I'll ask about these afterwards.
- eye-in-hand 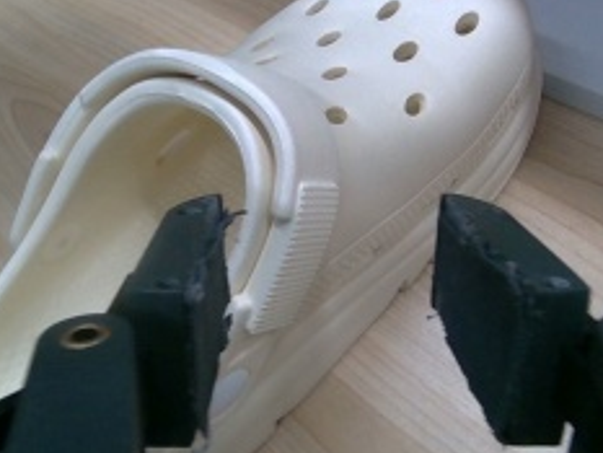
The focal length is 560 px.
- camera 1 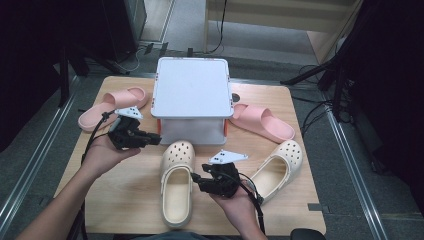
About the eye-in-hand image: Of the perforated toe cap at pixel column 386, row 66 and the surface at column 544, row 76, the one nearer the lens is the perforated toe cap at pixel column 386, row 66.
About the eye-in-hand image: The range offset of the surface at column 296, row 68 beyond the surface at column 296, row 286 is 33 mm.
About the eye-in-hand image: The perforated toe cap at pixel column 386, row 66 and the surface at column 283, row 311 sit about 81 mm from each other.
